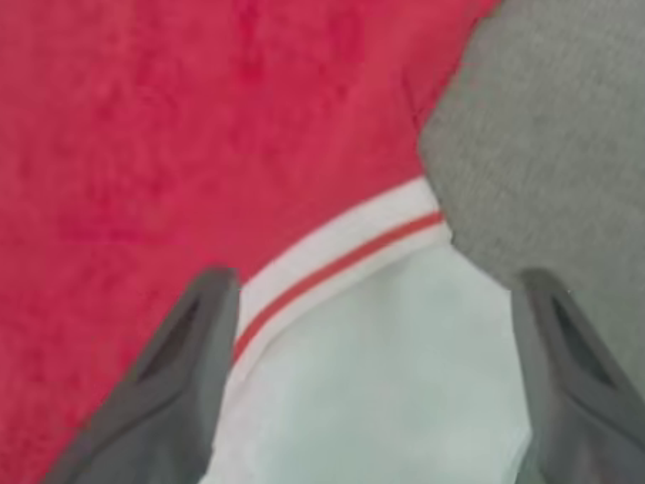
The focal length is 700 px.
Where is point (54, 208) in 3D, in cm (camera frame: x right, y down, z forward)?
(-8.0, -1.0, 21.4)

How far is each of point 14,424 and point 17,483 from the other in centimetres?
1.5

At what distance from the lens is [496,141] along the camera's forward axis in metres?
0.205

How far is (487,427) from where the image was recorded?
184 mm

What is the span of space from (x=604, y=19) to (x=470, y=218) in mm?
81

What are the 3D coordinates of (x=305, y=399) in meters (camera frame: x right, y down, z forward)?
(-0.004, 0.040, 0.185)

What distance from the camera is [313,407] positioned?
18.4cm

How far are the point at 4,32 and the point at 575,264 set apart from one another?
0.194m

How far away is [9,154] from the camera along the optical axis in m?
0.218

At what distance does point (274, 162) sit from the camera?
0.691 feet

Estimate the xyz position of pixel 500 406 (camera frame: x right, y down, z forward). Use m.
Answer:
(0.046, 0.042, 0.183)

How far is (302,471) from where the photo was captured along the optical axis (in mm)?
183

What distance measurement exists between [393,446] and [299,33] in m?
0.125

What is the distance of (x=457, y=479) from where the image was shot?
7.22 inches

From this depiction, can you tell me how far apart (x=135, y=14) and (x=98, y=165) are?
51 mm

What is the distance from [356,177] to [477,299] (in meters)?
0.049

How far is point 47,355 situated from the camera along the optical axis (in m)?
0.205

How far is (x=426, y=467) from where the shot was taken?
0.184m
